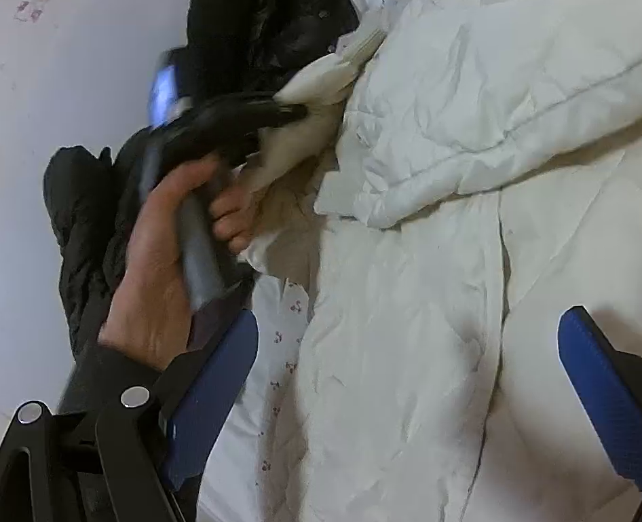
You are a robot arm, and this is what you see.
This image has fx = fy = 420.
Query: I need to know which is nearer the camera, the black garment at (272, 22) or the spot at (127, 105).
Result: black garment at (272, 22)
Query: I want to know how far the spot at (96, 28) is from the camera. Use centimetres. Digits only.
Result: 86.5
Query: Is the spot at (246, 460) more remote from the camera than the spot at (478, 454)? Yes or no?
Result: Yes
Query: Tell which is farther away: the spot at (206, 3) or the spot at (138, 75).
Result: spot at (138, 75)
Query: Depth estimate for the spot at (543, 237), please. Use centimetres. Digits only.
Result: 21.4
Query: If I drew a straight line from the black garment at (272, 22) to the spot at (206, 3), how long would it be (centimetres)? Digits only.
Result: 12.3
